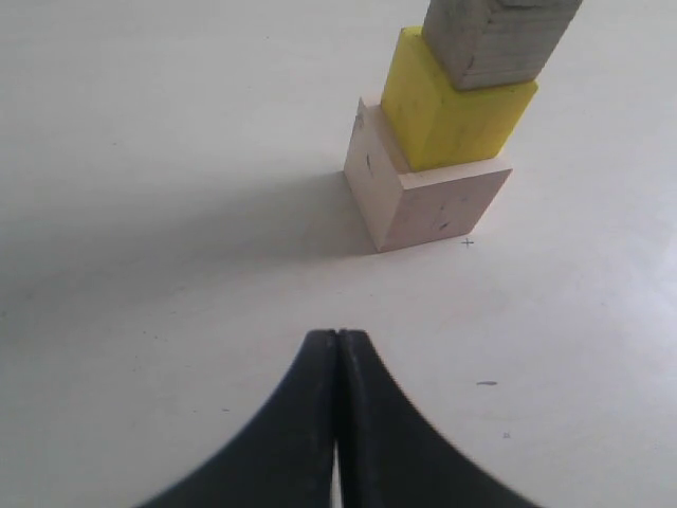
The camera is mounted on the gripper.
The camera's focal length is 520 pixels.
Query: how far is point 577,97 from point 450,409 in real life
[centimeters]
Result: My estimate is 34.7 centimeters.
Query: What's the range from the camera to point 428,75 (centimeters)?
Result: About 28.1 centimeters from the camera.
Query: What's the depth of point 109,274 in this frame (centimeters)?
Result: It's 33.7 centimeters away.
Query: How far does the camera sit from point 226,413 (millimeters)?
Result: Depth: 301 millimeters.
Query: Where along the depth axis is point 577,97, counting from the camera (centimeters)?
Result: About 51.3 centimeters.
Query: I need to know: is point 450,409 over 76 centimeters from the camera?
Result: nope
